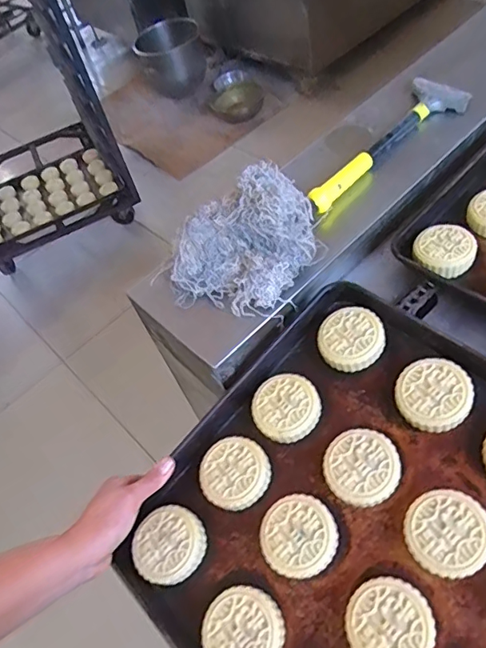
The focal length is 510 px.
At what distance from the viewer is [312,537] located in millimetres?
471

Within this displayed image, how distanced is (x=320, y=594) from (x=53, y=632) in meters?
1.048

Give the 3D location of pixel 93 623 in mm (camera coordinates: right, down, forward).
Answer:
(-365, 729, 1233)

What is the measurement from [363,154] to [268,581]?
21.25 inches

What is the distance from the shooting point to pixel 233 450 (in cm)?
53.3

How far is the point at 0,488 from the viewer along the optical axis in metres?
1.810

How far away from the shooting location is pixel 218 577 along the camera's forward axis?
0.501 meters

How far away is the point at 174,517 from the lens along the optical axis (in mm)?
516

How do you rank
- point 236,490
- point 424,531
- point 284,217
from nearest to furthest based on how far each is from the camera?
1. point 424,531
2. point 236,490
3. point 284,217

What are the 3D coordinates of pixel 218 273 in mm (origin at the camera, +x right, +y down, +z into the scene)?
(-30, -62, 617)

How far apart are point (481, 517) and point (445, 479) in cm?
5.0

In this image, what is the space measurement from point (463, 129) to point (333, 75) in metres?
2.044

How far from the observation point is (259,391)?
0.558m

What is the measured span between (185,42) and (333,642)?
2.688 meters

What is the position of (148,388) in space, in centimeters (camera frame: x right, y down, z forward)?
(-35.9, 24.4, 191.7)

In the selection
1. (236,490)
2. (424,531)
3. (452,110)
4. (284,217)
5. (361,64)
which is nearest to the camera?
(424,531)

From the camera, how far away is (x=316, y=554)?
1.514ft

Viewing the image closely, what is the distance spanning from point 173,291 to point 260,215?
0.143 meters

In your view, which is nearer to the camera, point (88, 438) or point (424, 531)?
point (424, 531)

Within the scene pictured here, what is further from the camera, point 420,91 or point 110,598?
point 110,598

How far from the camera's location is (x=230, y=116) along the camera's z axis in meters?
2.498

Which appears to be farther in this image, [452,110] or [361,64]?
[361,64]

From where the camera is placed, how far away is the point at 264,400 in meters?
0.551
